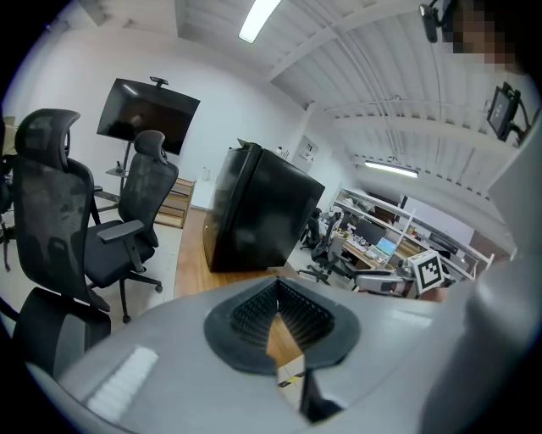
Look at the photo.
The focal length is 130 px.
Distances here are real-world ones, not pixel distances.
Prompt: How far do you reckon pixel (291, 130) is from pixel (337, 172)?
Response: 5.5 ft

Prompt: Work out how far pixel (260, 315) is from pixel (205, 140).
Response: 6.8 ft

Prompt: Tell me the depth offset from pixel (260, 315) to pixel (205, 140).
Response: 4.7 ft

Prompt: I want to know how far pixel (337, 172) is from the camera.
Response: 9.7 ft

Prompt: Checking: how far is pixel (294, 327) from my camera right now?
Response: 0.3 ft

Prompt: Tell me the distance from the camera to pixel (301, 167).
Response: 7.4 ft

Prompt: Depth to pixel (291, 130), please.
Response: 6.6 ft

